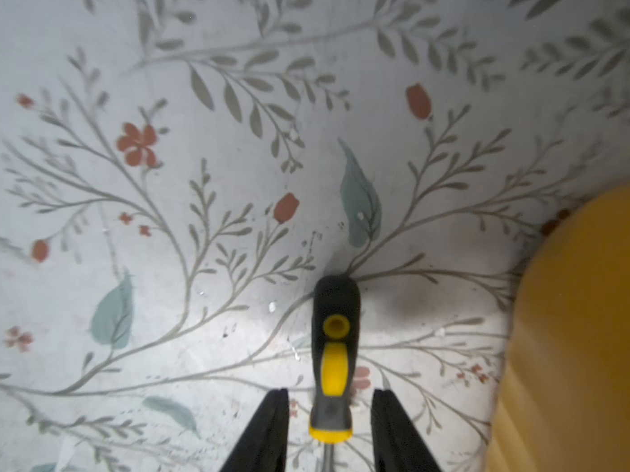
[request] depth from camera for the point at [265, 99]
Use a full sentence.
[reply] By my estimate, the point at [265, 99] is 9.0 centimetres from the camera.
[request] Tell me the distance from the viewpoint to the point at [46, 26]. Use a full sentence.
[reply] The camera sees the point at [46, 26] at a depth of 8.8 centimetres.
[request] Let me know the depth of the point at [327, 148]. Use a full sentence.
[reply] The point at [327, 148] has a depth from the camera of 9.3 centimetres.
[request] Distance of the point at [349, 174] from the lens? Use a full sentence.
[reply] The distance between the camera and the point at [349, 174] comes out to 9.5 centimetres.
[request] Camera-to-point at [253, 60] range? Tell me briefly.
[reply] The point at [253, 60] is at a depth of 8.7 centimetres.
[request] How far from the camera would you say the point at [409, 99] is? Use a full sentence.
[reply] The distance between the camera and the point at [409, 99] comes out to 8.8 centimetres.
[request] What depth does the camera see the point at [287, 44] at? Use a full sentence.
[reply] In this image, the depth of the point at [287, 44] is roughly 8.6 centimetres.
